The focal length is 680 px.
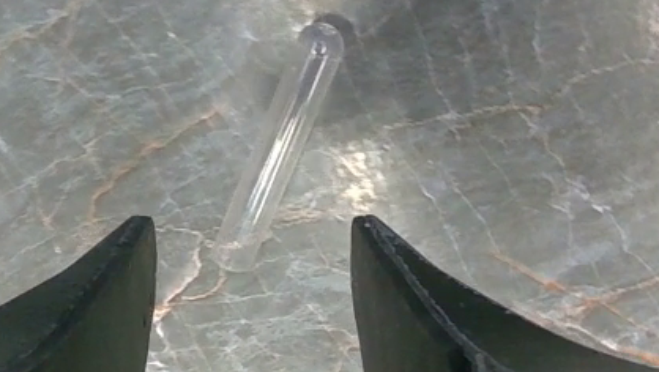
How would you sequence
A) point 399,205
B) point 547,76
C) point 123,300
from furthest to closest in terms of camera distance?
point 399,205
point 547,76
point 123,300

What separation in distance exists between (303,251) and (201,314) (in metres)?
0.046

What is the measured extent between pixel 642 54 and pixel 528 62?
0.024 m

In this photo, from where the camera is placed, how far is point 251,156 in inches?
7.65

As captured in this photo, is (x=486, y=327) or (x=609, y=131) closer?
(x=486, y=327)

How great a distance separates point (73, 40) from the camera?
0.192 m

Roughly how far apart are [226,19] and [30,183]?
93 millimetres

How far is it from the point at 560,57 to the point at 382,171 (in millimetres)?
53

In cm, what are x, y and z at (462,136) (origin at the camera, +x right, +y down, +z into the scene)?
(3.3, -1.3, 17.7)

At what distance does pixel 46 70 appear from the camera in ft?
0.650

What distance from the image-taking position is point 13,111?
207 millimetres

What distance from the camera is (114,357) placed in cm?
10.3

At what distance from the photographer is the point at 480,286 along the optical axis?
0.194 m

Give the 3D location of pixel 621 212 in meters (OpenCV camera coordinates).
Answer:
(0.072, 0.006, 0.177)

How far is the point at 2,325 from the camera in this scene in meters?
0.084

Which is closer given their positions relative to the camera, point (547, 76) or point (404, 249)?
point (404, 249)

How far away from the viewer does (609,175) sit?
17.3cm

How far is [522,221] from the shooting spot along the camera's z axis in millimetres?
184

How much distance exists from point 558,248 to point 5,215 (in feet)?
0.578

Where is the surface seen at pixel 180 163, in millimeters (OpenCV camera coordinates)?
(-45, -7, 200)

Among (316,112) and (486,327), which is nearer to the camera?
(486,327)

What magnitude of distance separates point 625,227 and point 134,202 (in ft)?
0.455

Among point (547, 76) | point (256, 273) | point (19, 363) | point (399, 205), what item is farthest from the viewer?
point (256, 273)
